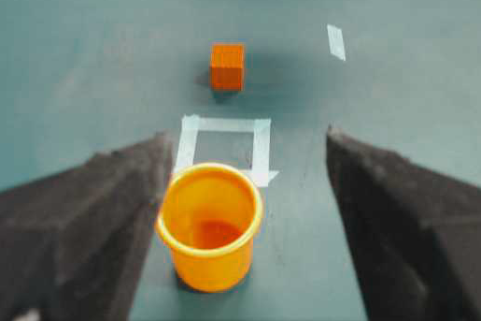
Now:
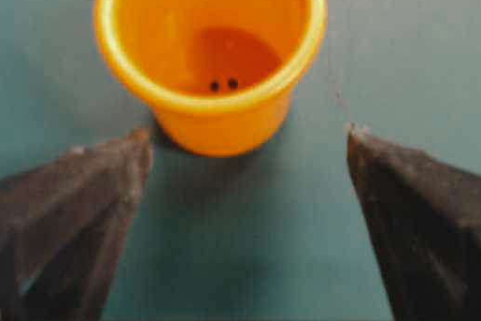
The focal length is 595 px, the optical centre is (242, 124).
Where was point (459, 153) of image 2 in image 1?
[346, 286]
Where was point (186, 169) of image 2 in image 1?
[194, 300]
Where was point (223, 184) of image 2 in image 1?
[215, 308]
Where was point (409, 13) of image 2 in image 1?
[318, 210]
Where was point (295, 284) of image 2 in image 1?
out of view
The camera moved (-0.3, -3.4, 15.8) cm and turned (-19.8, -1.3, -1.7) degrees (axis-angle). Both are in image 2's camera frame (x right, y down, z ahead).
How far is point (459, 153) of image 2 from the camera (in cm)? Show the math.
Match in image 1: (346, 286)
Lens distortion: small
Without the rotation = (346, 286) rotated by (19.8, 1.3, 1.7) degrees = (355, 80)
Parallax in x = 355 − 459 = -104 px
Pixels from centre = 355 − 242 = 113 px
Depth = (focal length × move right − pixels from centre × move ahead) ÷ parallax = (595 × (-0.3) − 113 × 15.8) ÷ (-104) = (-178.5 − 1785.4) ÷ (-104) = -1963.9 ÷ (-104) = 18.9 cm
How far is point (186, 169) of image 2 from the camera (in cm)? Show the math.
Match in image 1: (194, 300)
Lens distortion: small
Without the rotation = (194, 300) rotated by (19.8, 1.3, 1.7) degrees = (207, 88)
Parallax in y = 88 − 169 = -81 px
Pixels from centre = 88 − 124 = -36 px
Depth = (focal length × move down − pixels from centre × move ahead) ÷ parallax = (595 × (-3.4) − (-36) × 15.8) ÷ (-81) = (-2023 − (-568.8)) ÷ (-81) = -1454.2 ÷ (-81) = 18.0 cm
